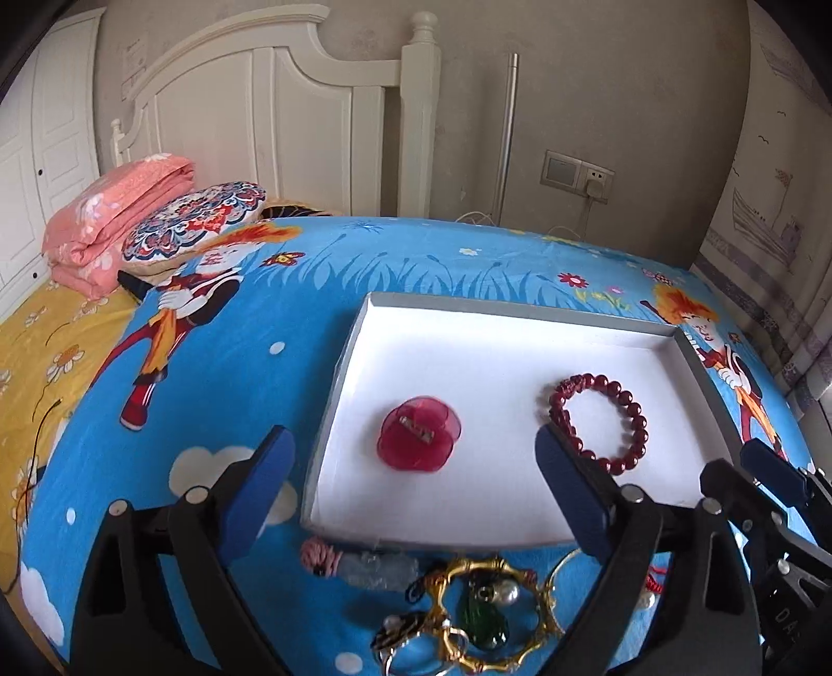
[request] Assuming x increases rightward, does the wall socket have a larger x-coordinate than the image's centre pixel?
[reply] yes
[request] To approach the wall socket from the side facing the red flower-shaped clip, do I come in from the right or left, in the camera view?
[reply] left
[request] If the camera's near clipping plane were pushed steadily outward, which of the red flower-shaped clip or the wall socket would get clipped first?
[reply] the red flower-shaped clip
[request] Which has less clearance from the photo's top edge, the wall socket or the red flower-shaped clip?
[reply] the wall socket
[request] If a hook dragged the patterned pillow at (197, 219) horizontally until it lined up with the picture's centre, would it move left or right?
[reply] right
